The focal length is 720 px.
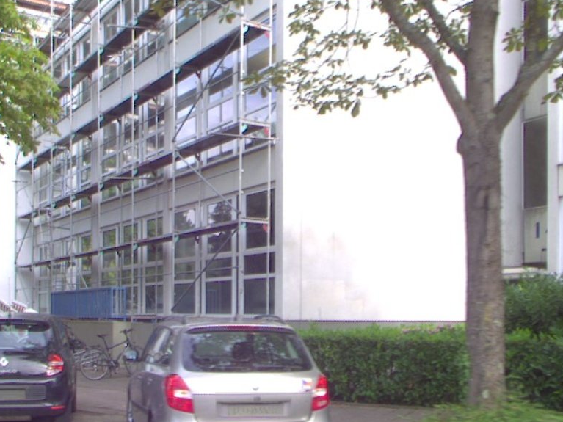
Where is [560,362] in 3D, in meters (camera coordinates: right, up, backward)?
(3.97, -2.10, -10.42)

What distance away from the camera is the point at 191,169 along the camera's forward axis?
65.4 ft

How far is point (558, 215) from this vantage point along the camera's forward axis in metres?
18.3

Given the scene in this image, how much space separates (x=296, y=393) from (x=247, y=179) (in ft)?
36.0

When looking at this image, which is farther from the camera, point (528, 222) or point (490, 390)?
point (528, 222)

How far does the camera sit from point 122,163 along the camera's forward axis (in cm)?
2293

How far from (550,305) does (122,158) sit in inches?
608

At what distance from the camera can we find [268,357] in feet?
26.2

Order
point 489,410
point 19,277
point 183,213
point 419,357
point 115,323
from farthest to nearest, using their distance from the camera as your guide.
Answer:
point 19,277 > point 183,213 > point 115,323 > point 419,357 > point 489,410

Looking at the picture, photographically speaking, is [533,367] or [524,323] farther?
[524,323]

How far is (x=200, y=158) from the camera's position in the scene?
723 inches

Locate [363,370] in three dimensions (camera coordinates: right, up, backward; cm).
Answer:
(134, -253, -1176)

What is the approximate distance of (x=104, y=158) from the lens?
2472 cm

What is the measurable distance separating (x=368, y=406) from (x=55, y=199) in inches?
692

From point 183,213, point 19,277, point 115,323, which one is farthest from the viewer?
point 19,277

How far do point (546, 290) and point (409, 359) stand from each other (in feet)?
8.17

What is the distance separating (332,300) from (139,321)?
299 inches

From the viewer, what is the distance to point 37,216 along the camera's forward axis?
2996 cm

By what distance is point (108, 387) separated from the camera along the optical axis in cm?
1453

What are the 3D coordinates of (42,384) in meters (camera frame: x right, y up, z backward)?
(-2.94, -2.04, -8.50)

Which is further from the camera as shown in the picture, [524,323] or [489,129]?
[524,323]

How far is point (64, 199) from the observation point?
2549 centimetres

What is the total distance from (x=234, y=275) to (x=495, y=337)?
10681 mm
